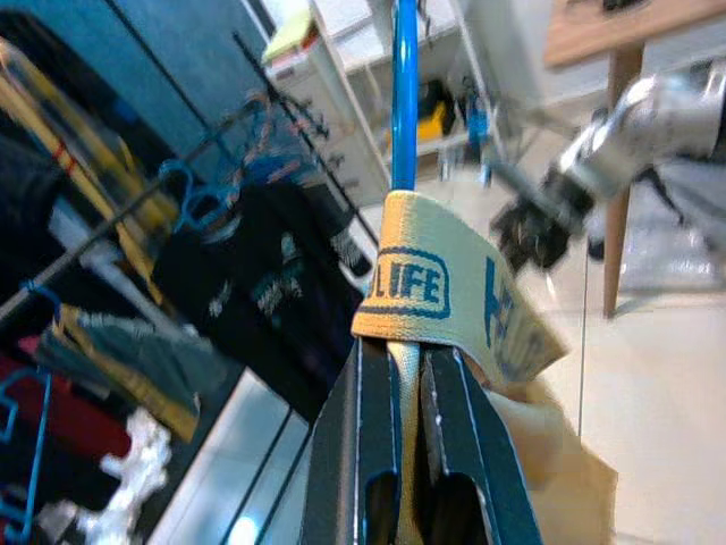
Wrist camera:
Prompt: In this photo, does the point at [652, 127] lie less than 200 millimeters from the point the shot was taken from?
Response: No

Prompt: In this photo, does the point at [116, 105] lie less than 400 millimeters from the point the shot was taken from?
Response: No

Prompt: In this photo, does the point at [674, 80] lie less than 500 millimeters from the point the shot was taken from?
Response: Yes

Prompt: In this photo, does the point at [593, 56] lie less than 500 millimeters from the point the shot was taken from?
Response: No

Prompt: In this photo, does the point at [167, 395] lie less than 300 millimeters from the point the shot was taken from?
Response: No

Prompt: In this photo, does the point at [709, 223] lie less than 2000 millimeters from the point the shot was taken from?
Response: Yes

